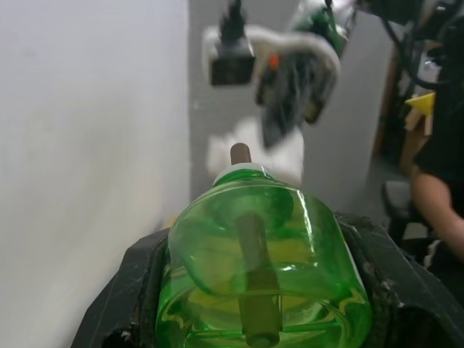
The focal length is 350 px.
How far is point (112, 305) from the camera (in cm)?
6.5
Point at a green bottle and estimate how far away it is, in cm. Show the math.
Pixel: (264, 303)
Opposite edges: (168, 262), (364, 290)
Size in the image = √((364 - 168)² + (290 - 262)²) = 198 px
Real size ≈ 4.0 cm
Depth = focal length · real size / size in the image = 350 · 4.0 / 198 = 7.1 cm
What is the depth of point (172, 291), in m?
0.068
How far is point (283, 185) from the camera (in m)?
0.080
